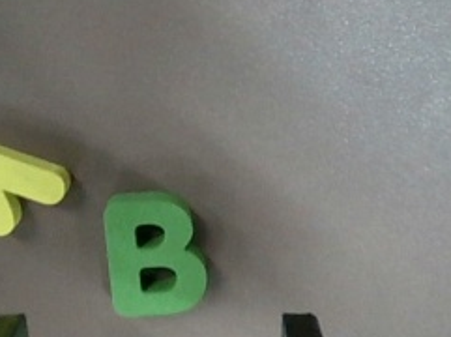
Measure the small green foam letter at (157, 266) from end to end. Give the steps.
Real size ≈ 3.2 cm
Opposite edges: (149, 192), (162, 313)
Apparent size = √((162 - 149)² + (313 - 192)²) = 122 px
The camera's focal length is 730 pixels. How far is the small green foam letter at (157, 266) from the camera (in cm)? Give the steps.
Distance from the camera = focal length × real size / apparent size = 730 × 3.2 / 122 = 19.1 cm
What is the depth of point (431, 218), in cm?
18.8
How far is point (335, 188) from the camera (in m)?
0.19
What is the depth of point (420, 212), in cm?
18.8
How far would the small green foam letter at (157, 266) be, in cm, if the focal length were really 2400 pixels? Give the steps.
Distance from the camera = focal length × real size / apparent size = 2400 × 3.2 / 122 = 63.0 cm
